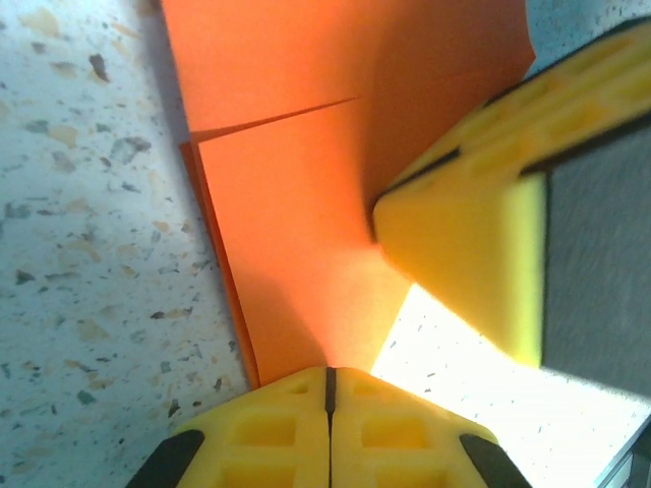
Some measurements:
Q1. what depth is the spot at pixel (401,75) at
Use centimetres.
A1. Roughly 8.6 centimetres.

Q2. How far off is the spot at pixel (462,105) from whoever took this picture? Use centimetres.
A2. Roughly 9.8 centimetres.

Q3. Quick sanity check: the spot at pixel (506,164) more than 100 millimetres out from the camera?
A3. No.

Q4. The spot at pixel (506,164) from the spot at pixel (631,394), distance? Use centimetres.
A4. Roughly 4.1 centimetres.

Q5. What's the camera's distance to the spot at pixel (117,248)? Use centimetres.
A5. Roughly 6.4 centimetres.

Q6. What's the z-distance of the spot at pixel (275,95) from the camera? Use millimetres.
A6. Roughly 71 millimetres.

